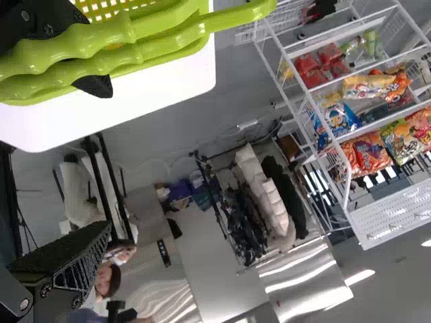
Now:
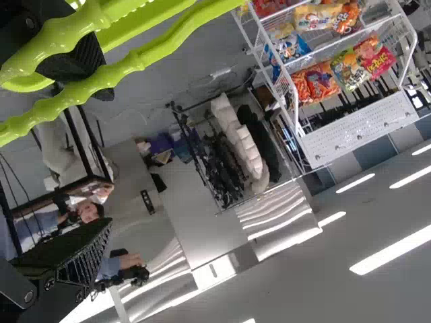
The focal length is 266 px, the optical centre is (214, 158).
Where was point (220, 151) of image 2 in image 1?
[243, 204]
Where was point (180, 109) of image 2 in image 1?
[204, 158]
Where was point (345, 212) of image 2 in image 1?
[374, 272]
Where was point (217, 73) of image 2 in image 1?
[244, 124]
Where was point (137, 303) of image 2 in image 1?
out of view
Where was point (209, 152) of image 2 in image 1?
[232, 204]
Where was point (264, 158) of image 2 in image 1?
[290, 213]
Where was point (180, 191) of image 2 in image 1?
[197, 239]
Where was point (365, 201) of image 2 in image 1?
[396, 260]
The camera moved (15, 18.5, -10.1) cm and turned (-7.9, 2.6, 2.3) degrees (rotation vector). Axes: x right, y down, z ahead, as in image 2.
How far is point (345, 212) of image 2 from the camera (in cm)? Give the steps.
In image 1: (374, 272)
Lens distortion: small
With the camera's turn undone = (374, 272) rotated by (7.9, -2.6, -2.3) degrees = (355, 223)
Disparity in y = 223 − 212 = 11 px
Pixels from centre = 223 − 158 = 65 px
Depth = (focal length × move down − pixels from centre × move ahead) / disparity = (266 × 18.5 − 65 × (-10.1)) / 11 = (4921 − (-656.5)) / 11 = 5577.5 / 11 = 507.0 cm
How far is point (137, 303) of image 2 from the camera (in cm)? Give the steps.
In image 1: out of view, so can't triangulate
Estimated depth ≈ 363.2 cm
